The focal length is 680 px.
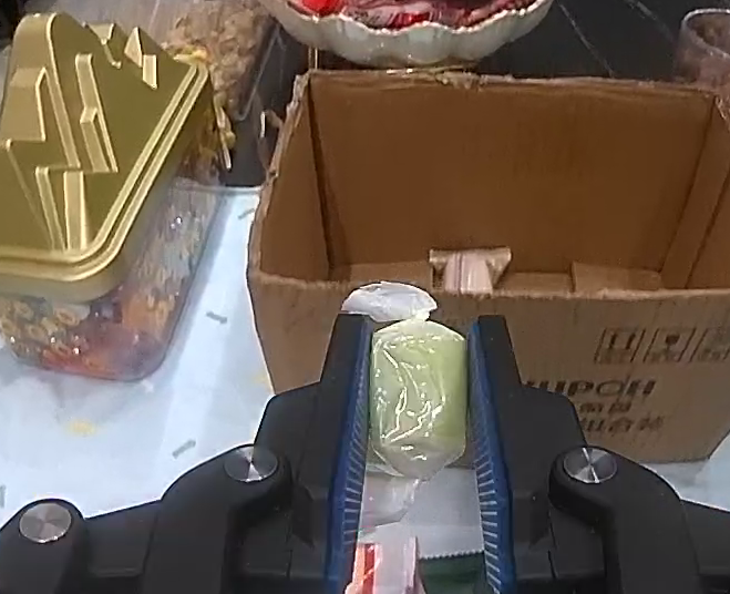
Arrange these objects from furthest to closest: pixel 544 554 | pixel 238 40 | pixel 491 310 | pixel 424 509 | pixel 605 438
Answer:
1. pixel 238 40
2. pixel 424 509
3. pixel 605 438
4. pixel 491 310
5. pixel 544 554

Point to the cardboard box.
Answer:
(538, 287)

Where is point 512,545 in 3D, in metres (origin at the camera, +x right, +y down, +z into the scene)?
(0.017, 0.030, 0.076)

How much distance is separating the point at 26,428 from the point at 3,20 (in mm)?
1562

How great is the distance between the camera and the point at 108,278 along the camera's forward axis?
1.106 ft

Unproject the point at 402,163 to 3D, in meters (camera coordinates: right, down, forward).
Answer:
(0.021, -0.075, 0.378)

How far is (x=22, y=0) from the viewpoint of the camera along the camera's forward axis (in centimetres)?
163.7

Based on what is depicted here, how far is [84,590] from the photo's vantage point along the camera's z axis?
0.07 metres

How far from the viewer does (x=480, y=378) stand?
104 mm

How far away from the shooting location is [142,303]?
381 mm

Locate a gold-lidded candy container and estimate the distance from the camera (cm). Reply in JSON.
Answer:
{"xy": [79, 187], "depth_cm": 33.3}

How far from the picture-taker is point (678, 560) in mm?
65

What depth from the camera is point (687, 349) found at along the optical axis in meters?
0.26

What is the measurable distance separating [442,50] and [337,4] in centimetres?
9.7

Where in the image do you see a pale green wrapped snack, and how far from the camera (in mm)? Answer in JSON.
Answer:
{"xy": [417, 400], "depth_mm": 118}

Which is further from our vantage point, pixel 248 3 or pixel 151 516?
pixel 248 3

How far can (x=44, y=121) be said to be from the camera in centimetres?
32.8

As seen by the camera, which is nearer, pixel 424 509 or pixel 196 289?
pixel 424 509

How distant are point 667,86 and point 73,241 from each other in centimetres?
32.3

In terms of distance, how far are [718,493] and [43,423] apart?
15.29 inches

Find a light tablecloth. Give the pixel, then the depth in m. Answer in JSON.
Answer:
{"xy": [73, 442], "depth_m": 0.374}
